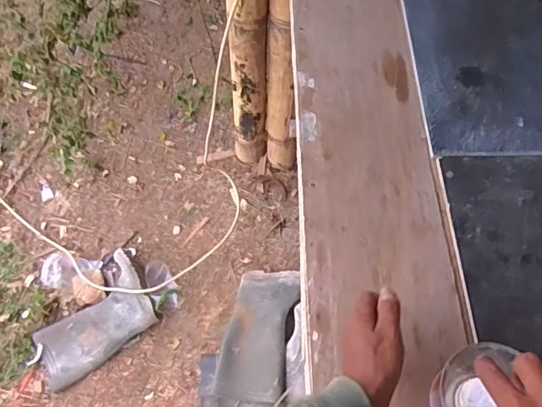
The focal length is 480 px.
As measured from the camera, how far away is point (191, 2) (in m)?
2.07

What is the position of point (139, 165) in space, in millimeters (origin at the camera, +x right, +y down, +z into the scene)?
(-471, -135, 1716)

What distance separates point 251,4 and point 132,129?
85.5cm

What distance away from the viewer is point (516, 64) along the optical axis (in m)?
0.78

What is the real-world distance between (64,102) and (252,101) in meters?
0.71

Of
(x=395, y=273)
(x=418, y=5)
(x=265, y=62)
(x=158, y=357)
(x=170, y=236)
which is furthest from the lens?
(x=170, y=236)

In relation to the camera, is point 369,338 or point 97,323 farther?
point 97,323

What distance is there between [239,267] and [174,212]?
1.034 feet

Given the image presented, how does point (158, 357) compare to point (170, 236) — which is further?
point (170, 236)

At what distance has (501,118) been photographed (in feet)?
2.41

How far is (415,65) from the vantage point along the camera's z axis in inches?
31.10

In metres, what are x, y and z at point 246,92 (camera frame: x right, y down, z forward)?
(-0.068, -0.311, 1.345)

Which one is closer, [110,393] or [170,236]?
[110,393]

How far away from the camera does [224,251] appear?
5.057 ft

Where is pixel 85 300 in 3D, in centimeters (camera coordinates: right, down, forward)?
(-58.1, 30.4, 149.7)

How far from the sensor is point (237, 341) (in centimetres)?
136.7

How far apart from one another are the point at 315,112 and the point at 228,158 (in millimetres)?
965

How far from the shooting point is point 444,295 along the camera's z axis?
609 mm

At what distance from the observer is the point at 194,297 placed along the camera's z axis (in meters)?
1.50

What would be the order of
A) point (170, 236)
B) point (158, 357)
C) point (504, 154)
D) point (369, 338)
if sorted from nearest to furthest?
point (369, 338)
point (504, 154)
point (158, 357)
point (170, 236)

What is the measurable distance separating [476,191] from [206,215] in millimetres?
1075

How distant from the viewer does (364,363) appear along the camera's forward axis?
0.45 meters

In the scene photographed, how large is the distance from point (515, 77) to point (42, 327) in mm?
1432
